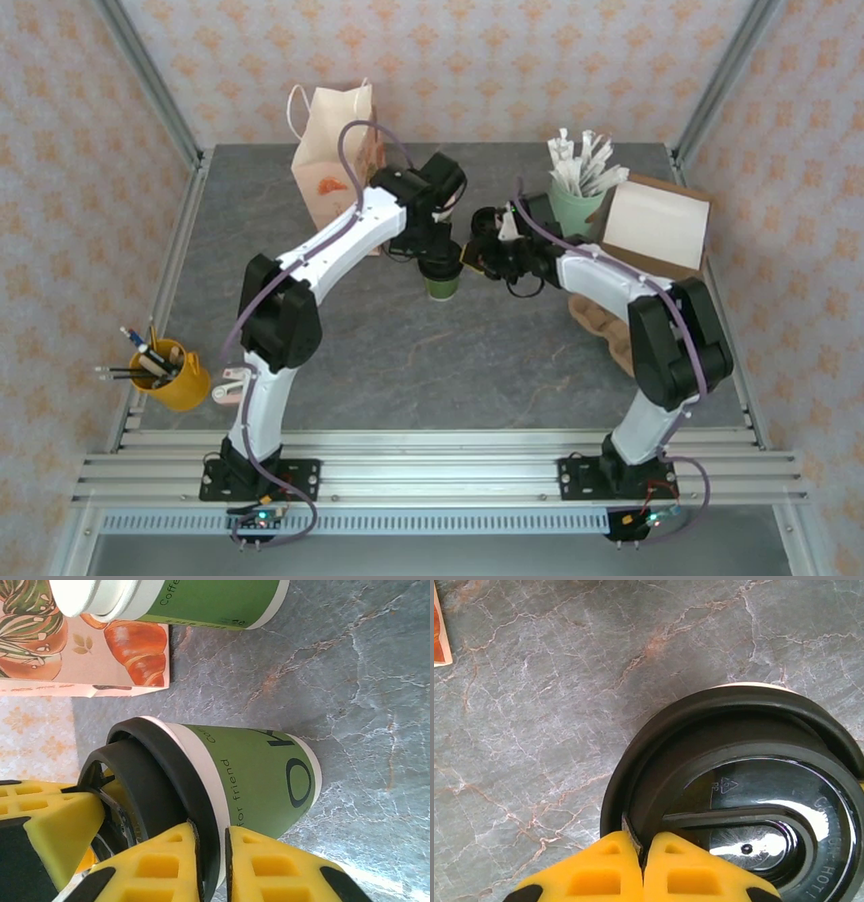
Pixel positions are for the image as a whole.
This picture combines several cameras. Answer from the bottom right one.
From this vantage point, how far off is the spot at (697, 620)?
The scene depth at the spot at (697, 620) is 19.4 centimetres.

Guess how far the black lid seen at (749, 813) is from the lens.
In this image, the depth of the black lid seen at (749, 813) is roughly 10.0 centimetres.

Distance of the spot at (804, 863) from camera < 30 centimetres? True or false?
true

Compute the depth of the spot at (595, 642) in camera coordinates.
The camera is separated from the spot at (595, 642) by 19.4 centimetres.

Depth of the spot at (686, 602) minus depth of the spot at (656, 887)?
Relative to the spot at (656, 887), the spot at (686, 602) is further back by 12.7 centimetres.

